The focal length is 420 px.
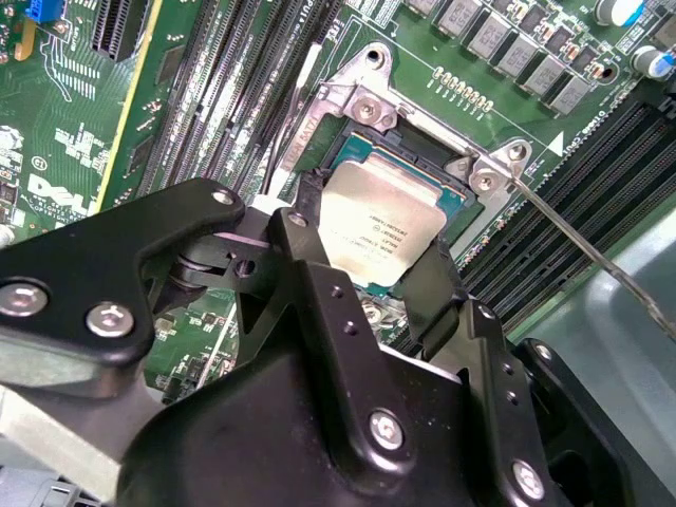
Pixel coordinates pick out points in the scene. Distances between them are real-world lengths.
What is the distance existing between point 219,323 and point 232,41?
0.117 metres

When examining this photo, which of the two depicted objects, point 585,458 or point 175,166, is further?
point 175,166

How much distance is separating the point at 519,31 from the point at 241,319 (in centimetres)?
11.0

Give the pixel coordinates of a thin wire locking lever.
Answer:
(592,254)

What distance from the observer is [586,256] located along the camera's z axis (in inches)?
6.25

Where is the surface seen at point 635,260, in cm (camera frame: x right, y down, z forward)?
(11.3, 0.3, 15.7)

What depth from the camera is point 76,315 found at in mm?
60

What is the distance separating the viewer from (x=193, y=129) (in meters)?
0.134

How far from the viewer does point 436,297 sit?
13.5 centimetres

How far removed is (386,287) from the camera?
0.541ft

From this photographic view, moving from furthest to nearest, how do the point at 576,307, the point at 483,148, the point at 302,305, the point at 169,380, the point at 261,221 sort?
the point at 169,380, the point at 576,307, the point at 483,148, the point at 261,221, the point at 302,305

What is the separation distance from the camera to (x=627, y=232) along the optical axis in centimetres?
15.3

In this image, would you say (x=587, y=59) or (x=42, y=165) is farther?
(x=42, y=165)

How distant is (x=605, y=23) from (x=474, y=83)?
3.6 centimetres

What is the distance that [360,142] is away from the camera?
5.13 inches

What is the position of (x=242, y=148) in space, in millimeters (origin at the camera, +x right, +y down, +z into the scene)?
(-31, -34, 137)

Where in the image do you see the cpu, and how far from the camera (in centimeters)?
(386, 222), 14.4 centimeters

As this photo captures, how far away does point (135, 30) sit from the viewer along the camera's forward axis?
0.383ft

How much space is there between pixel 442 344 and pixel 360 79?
8.2cm
